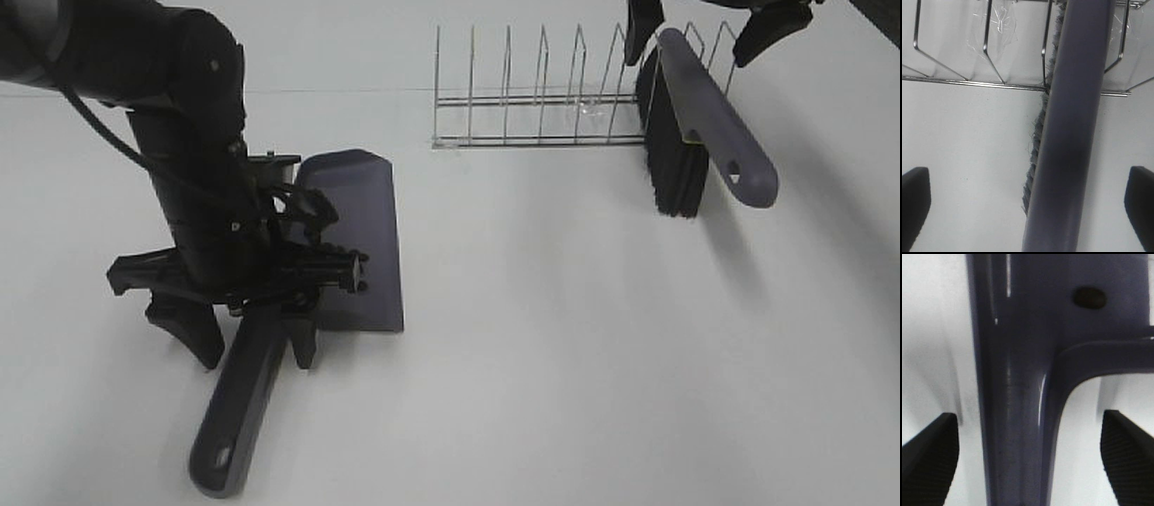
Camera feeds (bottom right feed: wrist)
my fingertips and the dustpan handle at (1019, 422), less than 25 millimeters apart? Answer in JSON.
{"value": true}

